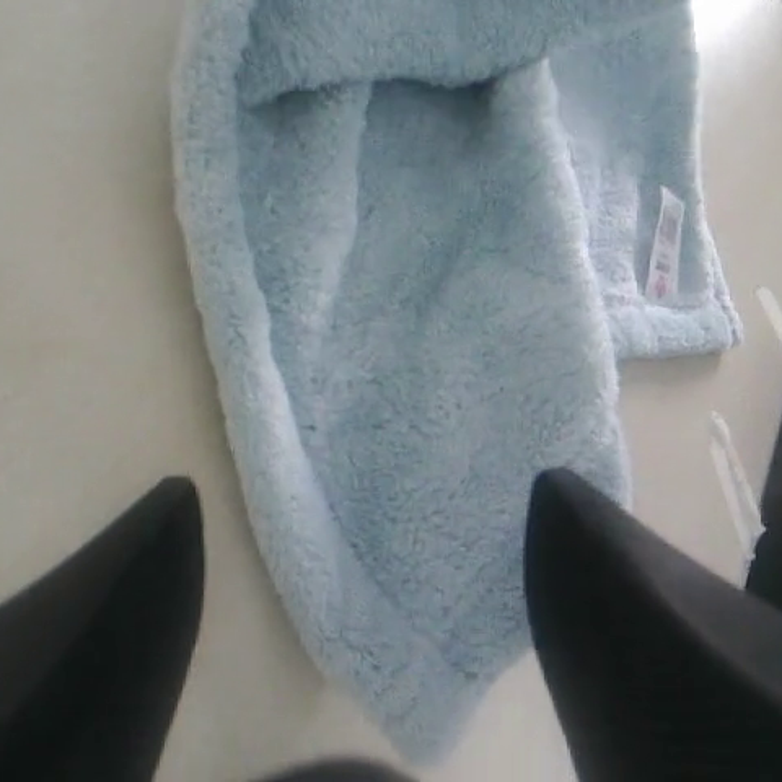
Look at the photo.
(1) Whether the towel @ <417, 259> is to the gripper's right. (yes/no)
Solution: Yes.
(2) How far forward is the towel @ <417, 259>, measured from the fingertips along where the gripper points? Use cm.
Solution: 11.9
